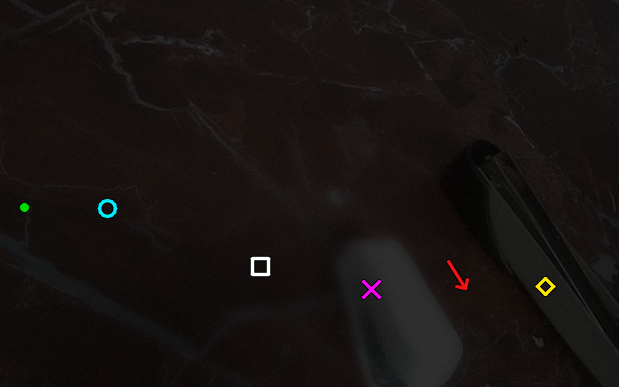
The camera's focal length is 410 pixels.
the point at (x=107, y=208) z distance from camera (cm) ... 17.0
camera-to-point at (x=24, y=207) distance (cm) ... 15.5
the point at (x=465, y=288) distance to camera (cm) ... 23.2
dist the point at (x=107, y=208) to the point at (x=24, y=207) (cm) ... 3.4
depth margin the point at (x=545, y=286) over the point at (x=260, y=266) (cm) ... 4.0
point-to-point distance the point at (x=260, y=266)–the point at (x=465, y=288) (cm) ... 11.2
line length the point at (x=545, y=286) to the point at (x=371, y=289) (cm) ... 10.3
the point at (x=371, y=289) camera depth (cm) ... 17.9
